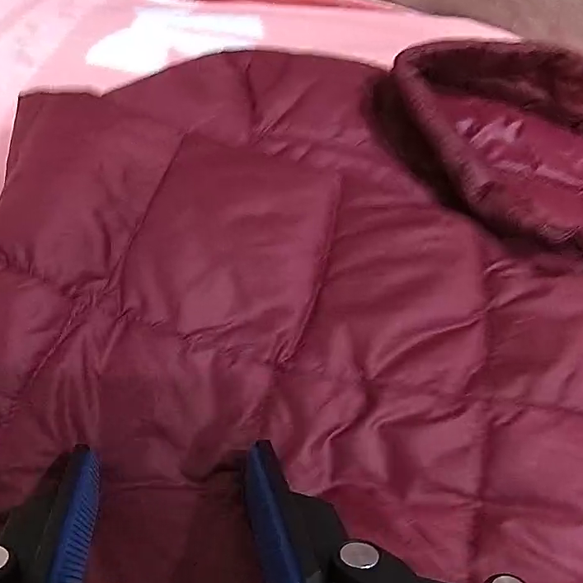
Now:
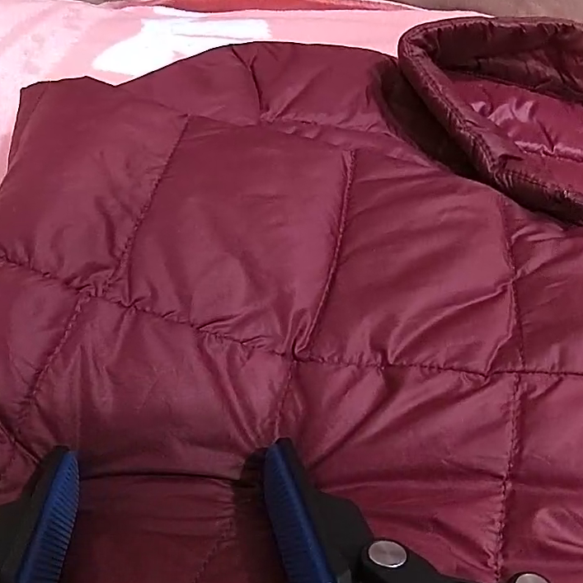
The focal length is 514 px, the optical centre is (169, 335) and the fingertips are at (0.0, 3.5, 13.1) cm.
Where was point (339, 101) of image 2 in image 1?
[330, 116]
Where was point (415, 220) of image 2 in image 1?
[397, 248]
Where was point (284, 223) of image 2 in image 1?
[273, 240]
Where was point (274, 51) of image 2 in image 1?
[268, 59]
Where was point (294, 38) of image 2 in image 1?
[288, 40]
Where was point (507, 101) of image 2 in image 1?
[494, 120]
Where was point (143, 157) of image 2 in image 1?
[139, 172]
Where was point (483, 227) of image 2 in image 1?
[460, 259]
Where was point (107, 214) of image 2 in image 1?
[104, 226]
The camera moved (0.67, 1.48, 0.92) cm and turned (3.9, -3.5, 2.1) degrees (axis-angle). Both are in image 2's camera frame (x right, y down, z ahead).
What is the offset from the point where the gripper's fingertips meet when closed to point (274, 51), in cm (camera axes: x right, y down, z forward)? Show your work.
Match in image 1: (268, 59)
Lens distortion: noticeable, but triangulation still works here
Corrected for the turn = (268, 59) rotated by (-3.9, 3.5, -2.1) degrees = (288, 95)
Parallax in y = 95 - 51 = 44 px
Pixels from centre = 95 - 335 = -240 px
Depth = (focal length × move down - pixels from centre × move ahead) / parallax = (514 × 1.48 - (-240) × 0.92) / 44 = (760.72 - (-220.8)) / 44 = 981.52 / 44 = 22.3 cm
Right of the camera ≈ 5.2 cm
Down from the camera ≈ -14.1 cm
Offset = (right, down, depth) - fingertips = (5.2, -14.1, 22.3) - (0.0, 3.5, 13.1) = (5.2, -17.6, 9.2) cm
Between the fingers? no
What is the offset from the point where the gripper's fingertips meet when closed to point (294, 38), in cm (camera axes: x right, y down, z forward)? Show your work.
Match in image 1: (288, 40)
Lens distortion: noticeable, but triangulation still works here
Corrected for the turn = (288, 40) rotated by (-3.9, 3.5, -2.1) degrees = (307, 76)
Parallax in y = 76 - 38 = 38 px
Pixels from centre = 76 - 335 = -259 px
Depth = (focal length × move down - pixels from centre × move ahead) / parallax = (514 × 1.48 - (-259) × 0.92) / 38 = (760.72 - (-238.28)) / 38 = 999 / 38 = 26.3 cm
Right of the camera ≈ 7.5 cm
Down from the camera ≈ -17.8 cm
Offset = (right, down, depth) - fingertips = (7.5, -17.8, 26.3) - (0.0, 3.5, 13.1) = (7.5, -21.3, 13.2) cm
Between the fingers? no
